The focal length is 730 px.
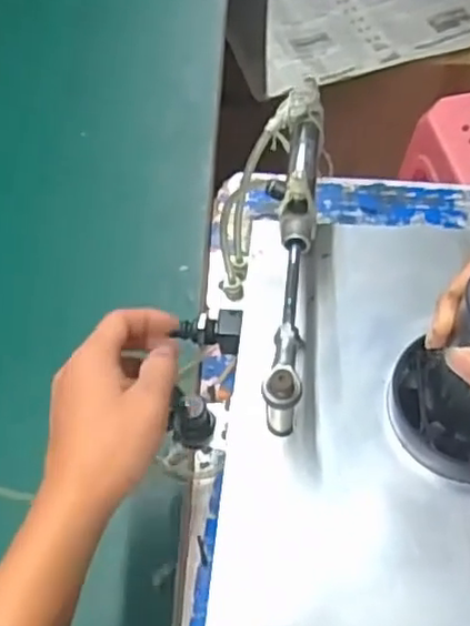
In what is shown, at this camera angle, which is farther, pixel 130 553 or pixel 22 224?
pixel 22 224

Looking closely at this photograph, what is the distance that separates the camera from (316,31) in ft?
4.899

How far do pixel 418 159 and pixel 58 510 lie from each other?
1047mm

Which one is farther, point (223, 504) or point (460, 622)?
point (223, 504)

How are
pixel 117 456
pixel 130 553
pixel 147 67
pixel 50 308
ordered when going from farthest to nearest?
1. pixel 147 67
2. pixel 50 308
3. pixel 130 553
4. pixel 117 456

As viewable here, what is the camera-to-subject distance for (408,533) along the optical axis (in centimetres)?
42.3

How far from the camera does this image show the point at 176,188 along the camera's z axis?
30.91 inches

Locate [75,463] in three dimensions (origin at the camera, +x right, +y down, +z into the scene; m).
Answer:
(-0.084, 0.079, 0.385)

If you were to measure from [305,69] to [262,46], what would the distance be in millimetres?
118

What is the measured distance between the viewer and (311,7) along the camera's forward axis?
1.535 m

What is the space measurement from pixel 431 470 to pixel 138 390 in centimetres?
18.4

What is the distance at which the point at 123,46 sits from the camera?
3.076ft

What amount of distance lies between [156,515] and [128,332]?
0.635 ft

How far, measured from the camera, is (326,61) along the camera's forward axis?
143.6 centimetres

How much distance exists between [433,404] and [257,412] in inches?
4.40

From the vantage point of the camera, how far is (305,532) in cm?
43.2

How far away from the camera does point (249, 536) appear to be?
1.423 feet

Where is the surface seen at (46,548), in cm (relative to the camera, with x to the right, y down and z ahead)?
(-9.2, 11.5, 36.0)

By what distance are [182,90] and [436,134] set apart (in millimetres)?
515

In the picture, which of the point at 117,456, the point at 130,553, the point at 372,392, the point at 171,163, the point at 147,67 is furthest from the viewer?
the point at 147,67

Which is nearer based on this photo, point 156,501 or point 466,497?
point 466,497

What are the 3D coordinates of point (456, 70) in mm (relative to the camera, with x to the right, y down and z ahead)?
(446, -490, 1452)

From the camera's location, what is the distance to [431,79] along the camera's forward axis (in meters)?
1.458
